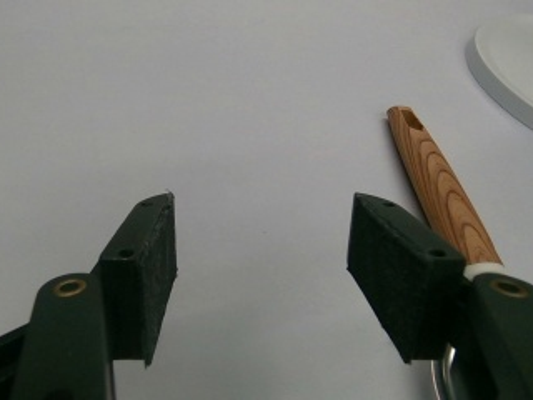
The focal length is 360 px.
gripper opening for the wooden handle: 21 millimeters
